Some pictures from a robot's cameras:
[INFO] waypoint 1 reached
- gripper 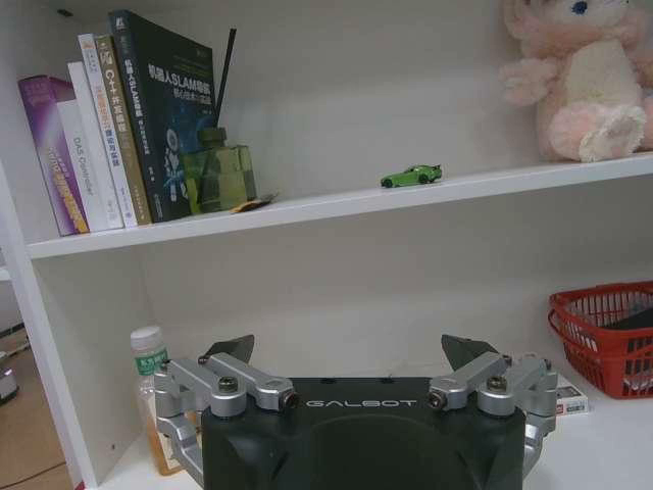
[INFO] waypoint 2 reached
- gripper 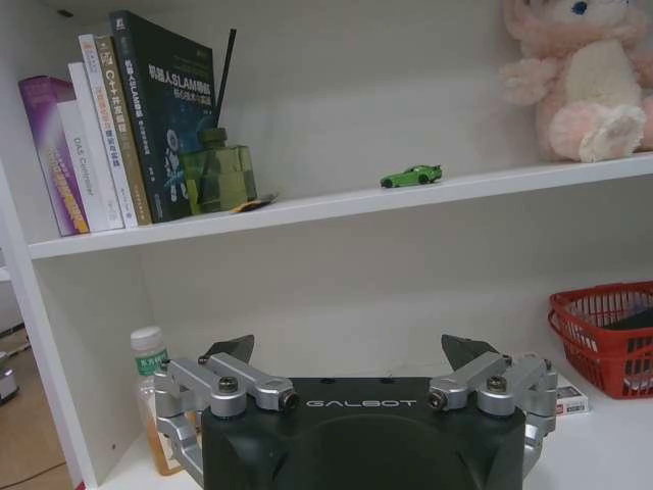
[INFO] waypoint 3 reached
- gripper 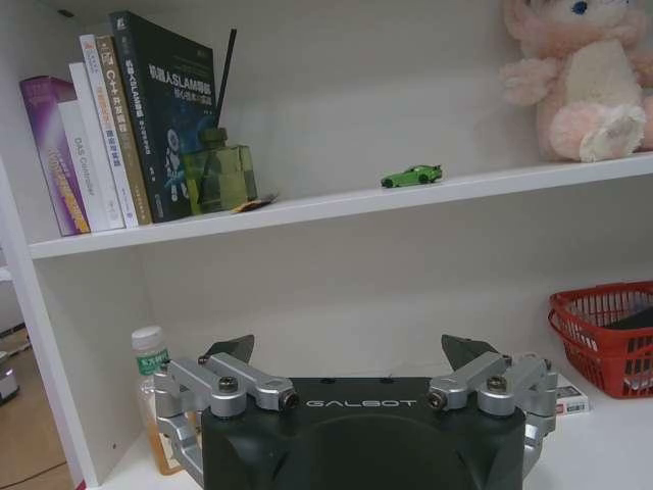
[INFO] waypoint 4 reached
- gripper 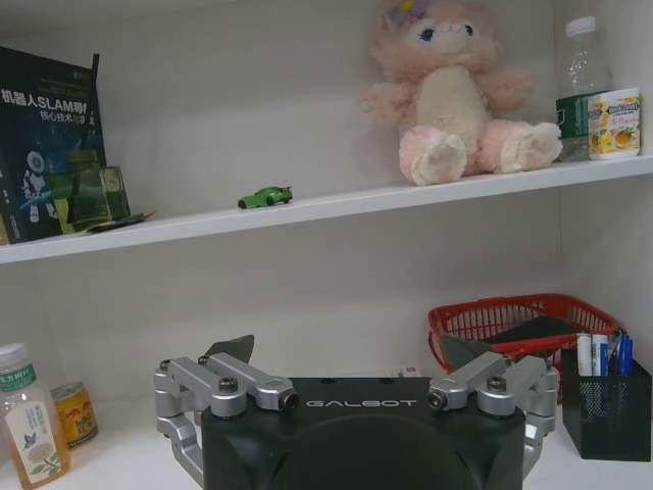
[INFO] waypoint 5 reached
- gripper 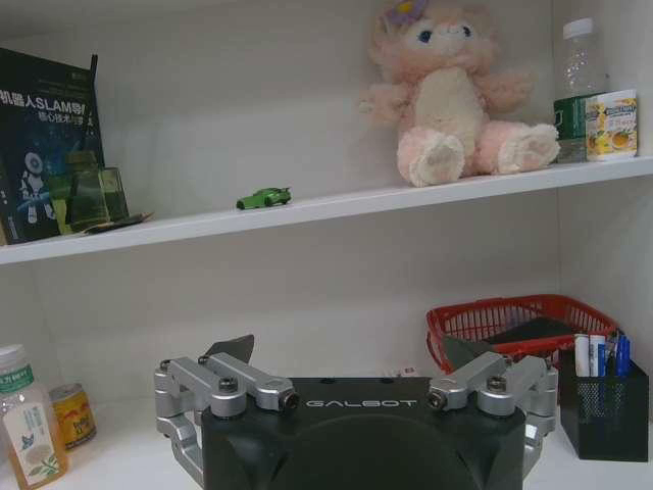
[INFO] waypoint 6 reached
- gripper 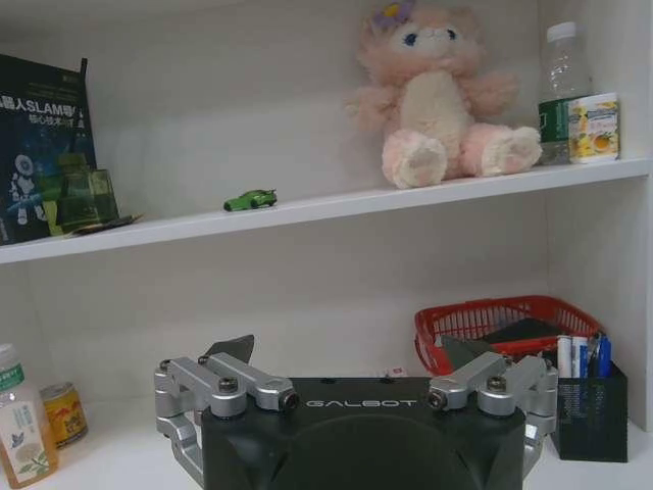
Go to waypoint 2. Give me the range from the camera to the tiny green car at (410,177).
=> Roughly 0.525 metres
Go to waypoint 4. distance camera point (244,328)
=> Roughly 0.755 metres
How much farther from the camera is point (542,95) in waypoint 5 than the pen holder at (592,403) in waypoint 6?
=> 0.180 metres
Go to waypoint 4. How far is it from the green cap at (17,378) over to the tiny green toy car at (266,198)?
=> Roughly 0.433 metres
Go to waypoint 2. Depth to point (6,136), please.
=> Roughly 0.480 metres
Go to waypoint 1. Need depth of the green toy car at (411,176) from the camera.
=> Roughly 0.525 metres
